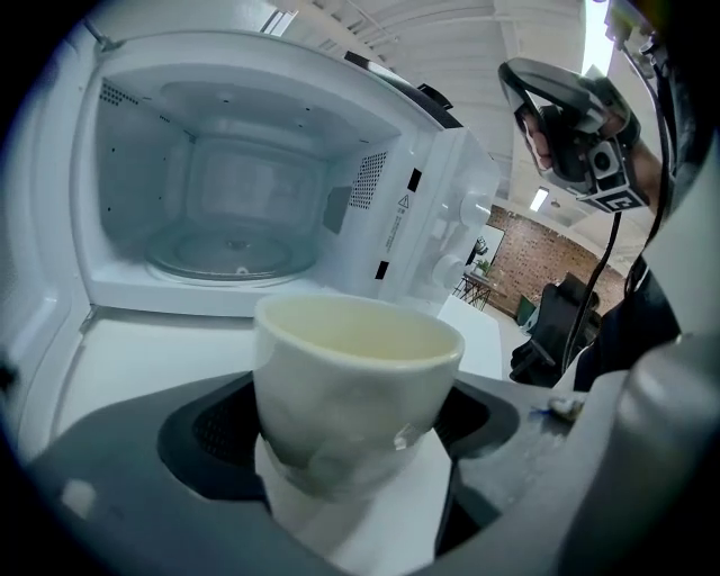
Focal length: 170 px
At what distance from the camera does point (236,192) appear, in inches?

About 10.8 in

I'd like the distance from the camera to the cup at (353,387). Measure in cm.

About 5.4 cm

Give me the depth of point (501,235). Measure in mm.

About 2997 mm

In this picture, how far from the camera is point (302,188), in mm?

About 330 mm

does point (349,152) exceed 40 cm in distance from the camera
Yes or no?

No

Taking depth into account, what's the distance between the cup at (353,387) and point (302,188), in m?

About 0.394 m

